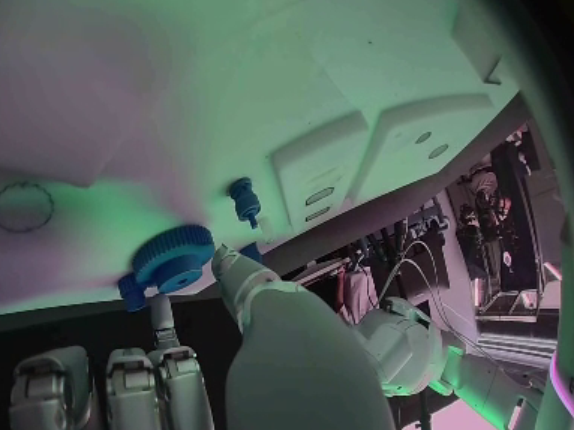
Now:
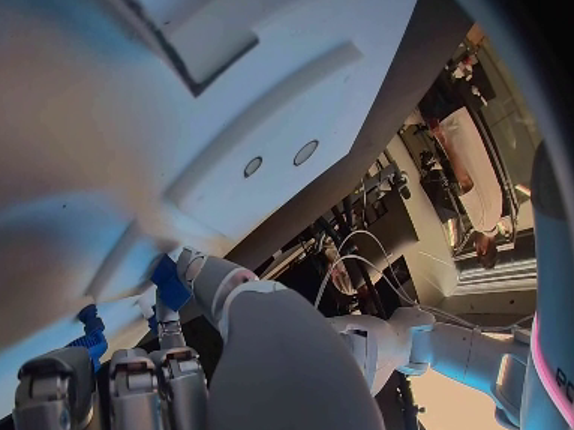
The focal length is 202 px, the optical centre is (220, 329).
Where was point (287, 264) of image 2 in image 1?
[317, 276]
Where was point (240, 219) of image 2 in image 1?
[376, 177]
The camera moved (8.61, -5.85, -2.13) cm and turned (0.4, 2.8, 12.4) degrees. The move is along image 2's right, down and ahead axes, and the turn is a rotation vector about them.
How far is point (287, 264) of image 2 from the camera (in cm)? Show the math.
Same point in image 1: (317, 276)
Lens distortion: too large to triangulate
Estimated depth ≈ 143.7 cm
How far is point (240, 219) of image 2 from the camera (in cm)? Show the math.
Same point in image 1: (376, 177)
Lens distortion: too large to triangulate
Estimated depth ≈ 15.1 cm
